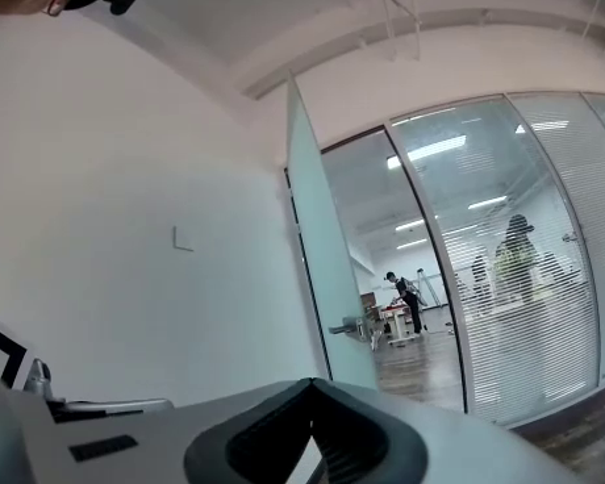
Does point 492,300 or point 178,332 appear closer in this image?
point 178,332

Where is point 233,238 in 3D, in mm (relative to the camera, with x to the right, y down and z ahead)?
(-347, -22, 982)

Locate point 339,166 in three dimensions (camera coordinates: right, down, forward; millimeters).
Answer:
(292, -611, 1564)

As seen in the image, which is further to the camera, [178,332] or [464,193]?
[464,193]

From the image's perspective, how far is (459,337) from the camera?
2.909ft

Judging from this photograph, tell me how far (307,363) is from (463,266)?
117.5cm

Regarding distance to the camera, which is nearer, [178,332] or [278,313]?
[178,332]

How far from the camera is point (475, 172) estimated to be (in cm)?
107.5

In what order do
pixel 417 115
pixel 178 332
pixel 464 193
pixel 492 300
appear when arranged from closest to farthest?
pixel 178 332 < pixel 492 300 < pixel 464 193 < pixel 417 115

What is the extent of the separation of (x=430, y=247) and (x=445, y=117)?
1057 mm

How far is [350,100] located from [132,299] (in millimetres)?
2024

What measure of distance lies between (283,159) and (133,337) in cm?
167.7

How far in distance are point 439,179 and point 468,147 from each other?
366 millimetres

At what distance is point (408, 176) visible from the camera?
1275mm

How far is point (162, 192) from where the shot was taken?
2.308 feet

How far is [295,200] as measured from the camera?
1.592m

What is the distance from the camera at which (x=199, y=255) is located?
76.3 cm

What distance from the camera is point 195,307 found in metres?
0.661

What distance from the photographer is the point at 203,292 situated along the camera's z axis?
717 millimetres

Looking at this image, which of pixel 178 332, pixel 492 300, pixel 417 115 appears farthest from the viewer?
pixel 417 115

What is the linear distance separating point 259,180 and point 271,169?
310 mm

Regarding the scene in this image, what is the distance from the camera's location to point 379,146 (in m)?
1.455

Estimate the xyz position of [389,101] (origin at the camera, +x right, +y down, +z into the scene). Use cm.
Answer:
(69.3, -118.6, 143.8)
